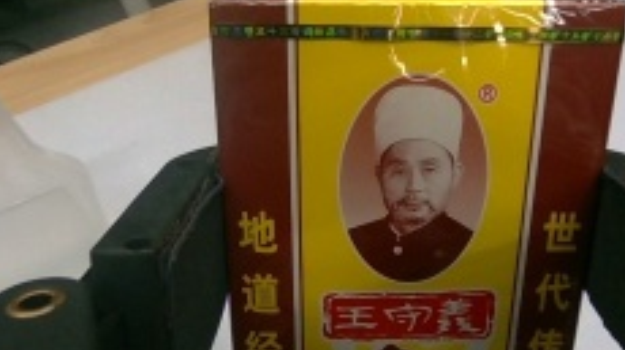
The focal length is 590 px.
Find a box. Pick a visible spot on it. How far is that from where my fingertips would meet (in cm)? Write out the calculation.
Where the fingertips would meet: at (398, 194), depth ~ 11.4 cm
Box: at (414, 96), depth ~ 8.1 cm
Ahead = object depth - fingertip depth = 8.1 - 11.4 = -3.3 cm
Right of the fingertips ~ -0.1 cm
Down from the fingertips ~ -1.6 cm
Straight-line distance = sqrt(ahead**2 + right**2 + down**2) = sqrt((-3.3)**2 + (-0.1)**2 + (-1.6)**2) = 3.7 cm
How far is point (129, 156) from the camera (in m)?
0.324
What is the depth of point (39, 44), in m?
1.429
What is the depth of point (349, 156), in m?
0.084
